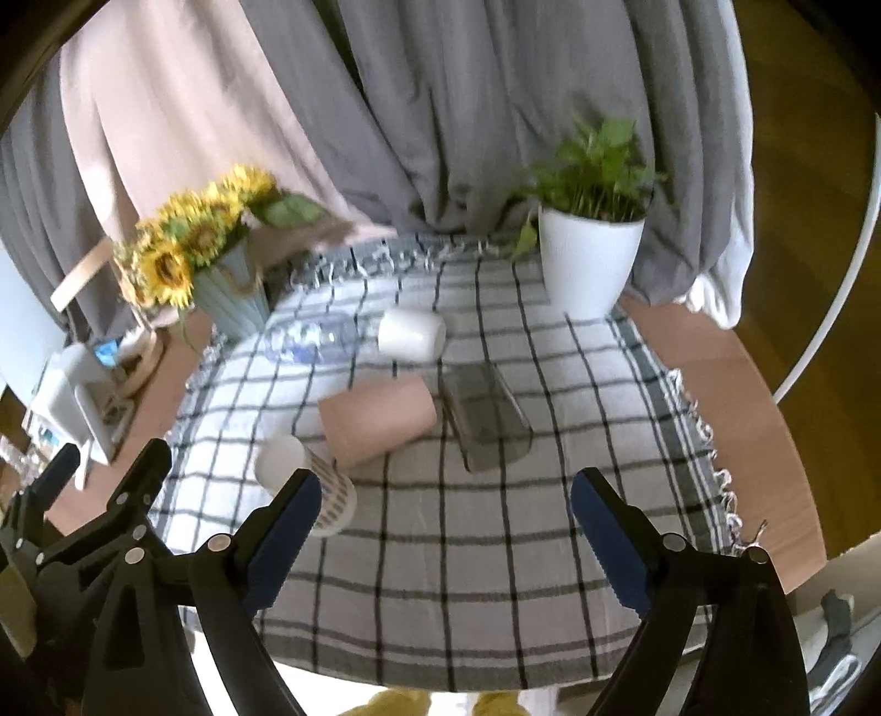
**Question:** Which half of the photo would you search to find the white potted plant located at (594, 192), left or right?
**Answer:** Right.

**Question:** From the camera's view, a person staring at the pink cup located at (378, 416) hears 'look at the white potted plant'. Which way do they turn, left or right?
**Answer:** Right.

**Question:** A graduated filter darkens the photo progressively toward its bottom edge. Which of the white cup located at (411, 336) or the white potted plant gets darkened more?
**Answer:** The white cup.

